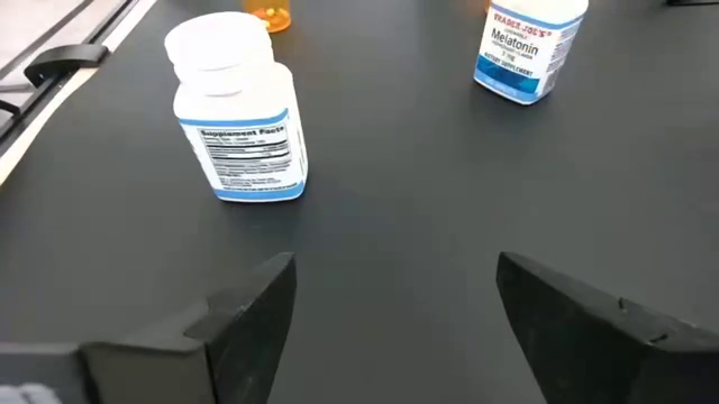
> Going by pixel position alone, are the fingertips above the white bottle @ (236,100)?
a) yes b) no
b) no
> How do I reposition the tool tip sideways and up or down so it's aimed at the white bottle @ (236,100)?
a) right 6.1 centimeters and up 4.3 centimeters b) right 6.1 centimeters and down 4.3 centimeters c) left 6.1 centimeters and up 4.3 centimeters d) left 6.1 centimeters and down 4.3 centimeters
c) left 6.1 centimeters and up 4.3 centimeters
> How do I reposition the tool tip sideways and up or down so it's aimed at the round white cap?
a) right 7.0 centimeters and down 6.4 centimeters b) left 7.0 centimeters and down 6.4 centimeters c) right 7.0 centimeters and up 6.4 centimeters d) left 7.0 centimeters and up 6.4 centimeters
d) left 7.0 centimeters and up 6.4 centimeters
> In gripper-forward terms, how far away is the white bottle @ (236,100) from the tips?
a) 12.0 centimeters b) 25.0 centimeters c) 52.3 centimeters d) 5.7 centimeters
d) 5.7 centimeters
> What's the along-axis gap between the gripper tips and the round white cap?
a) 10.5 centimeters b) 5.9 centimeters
b) 5.9 centimeters
